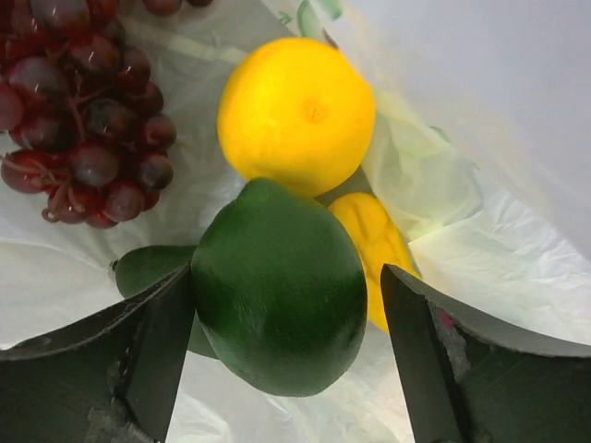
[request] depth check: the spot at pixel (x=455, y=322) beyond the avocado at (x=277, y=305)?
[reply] no
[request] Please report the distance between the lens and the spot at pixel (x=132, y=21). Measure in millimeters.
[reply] 198 millimeters
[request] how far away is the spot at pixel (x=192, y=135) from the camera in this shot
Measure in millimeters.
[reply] 214 millimeters
